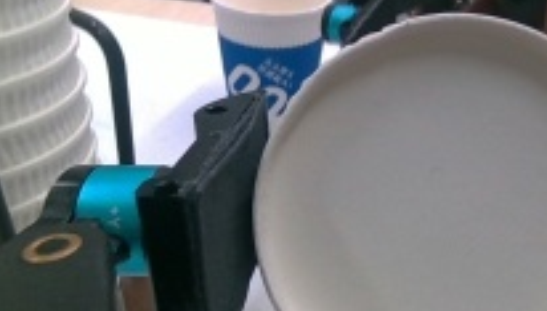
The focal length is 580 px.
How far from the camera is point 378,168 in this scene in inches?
3.71

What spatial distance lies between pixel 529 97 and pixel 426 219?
0.087ft

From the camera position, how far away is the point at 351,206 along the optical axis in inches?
3.72

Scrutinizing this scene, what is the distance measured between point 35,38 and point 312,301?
14.0cm

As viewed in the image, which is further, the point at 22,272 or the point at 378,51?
the point at 378,51

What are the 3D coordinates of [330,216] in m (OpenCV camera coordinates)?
(0.010, 0.010, 0.095)

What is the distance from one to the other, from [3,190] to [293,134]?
13.9 centimetres

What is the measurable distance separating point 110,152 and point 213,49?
0.587 feet

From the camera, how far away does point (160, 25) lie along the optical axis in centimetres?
58.3

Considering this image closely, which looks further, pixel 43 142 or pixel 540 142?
pixel 43 142

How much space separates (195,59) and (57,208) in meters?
0.44

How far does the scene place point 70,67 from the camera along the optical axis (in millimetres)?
213

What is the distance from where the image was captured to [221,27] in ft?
1.23

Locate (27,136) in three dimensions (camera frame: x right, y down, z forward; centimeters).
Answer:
(-7.6, -0.6, 20.2)

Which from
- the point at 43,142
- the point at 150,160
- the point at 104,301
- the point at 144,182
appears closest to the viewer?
the point at 104,301

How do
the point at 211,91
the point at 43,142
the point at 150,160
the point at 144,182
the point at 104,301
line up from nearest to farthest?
the point at 104,301 → the point at 144,182 → the point at 43,142 → the point at 150,160 → the point at 211,91

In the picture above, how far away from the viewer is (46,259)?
73mm

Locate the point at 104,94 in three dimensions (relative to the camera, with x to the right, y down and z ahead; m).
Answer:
(-0.123, -0.046, 0.460)

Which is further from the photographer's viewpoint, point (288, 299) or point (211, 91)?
point (211, 91)

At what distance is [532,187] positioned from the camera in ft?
0.29

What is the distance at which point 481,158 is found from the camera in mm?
91

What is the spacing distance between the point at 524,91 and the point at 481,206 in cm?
2.0

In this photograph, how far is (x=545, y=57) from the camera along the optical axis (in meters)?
0.09
